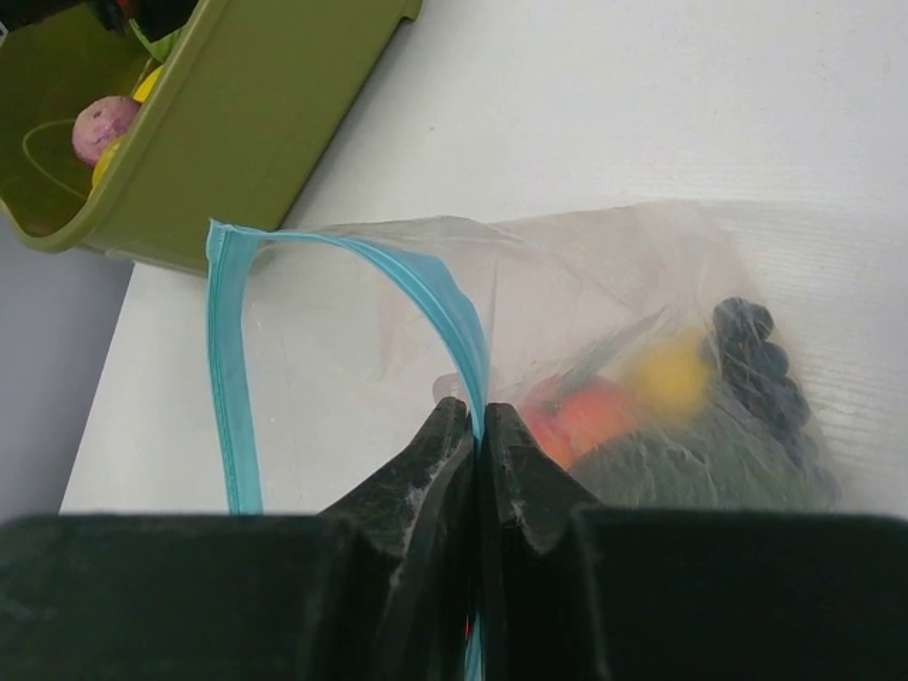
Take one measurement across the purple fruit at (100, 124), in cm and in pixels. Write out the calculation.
True size: about 6.7 cm
Endpoints: (75, 151), (126, 98)
Size in the image = sqrt((126 - 75)^2 + (151 - 98)^2) = 74 px
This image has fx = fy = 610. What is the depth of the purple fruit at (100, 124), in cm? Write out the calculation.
Depth = focal length * true size / size in the image = 610 * 6.7 / 74 = 55.2 cm
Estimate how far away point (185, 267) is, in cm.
49.5
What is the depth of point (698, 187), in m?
0.38
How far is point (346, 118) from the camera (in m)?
0.54
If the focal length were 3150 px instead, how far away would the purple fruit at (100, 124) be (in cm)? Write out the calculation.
Depth = focal length * true size / size in the image = 3150 * 6.7 / 74 = 285.2 cm
